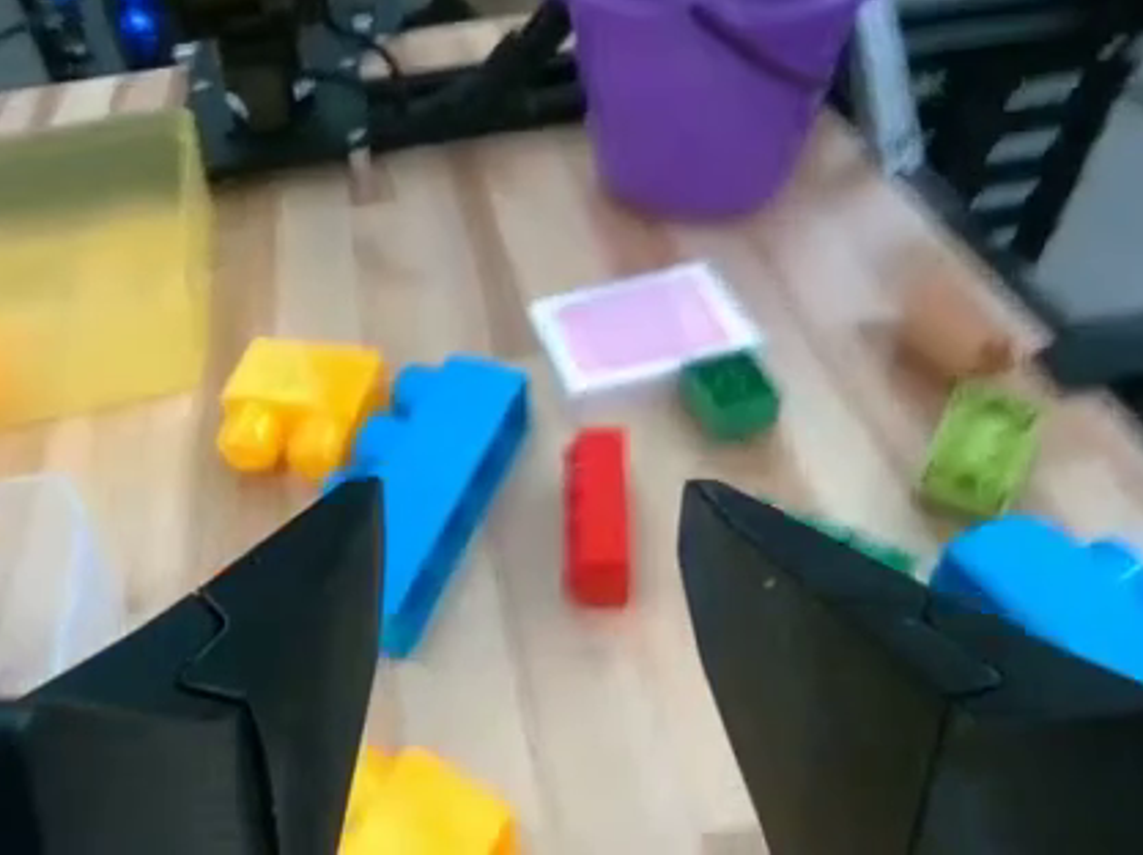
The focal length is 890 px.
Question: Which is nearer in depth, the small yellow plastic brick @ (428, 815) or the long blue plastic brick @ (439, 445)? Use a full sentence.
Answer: The nearer to the camera, of the small yellow plastic brick @ (428, 815) and the long blue plastic brick @ (439, 445), is the small yellow plastic brick.

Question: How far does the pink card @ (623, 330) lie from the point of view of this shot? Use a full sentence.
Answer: The distance from the camera to the pink card @ (623, 330) is 41.8 cm.

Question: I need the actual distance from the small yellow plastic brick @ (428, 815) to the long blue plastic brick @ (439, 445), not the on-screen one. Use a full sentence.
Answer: The estimated distance from the long blue plastic brick @ (439, 445) to the small yellow plastic brick @ (428, 815) is 14.3 cm.

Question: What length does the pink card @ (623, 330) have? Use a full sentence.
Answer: A ruler laid along the pink card @ (623, 330) would read about 9.3 cm.

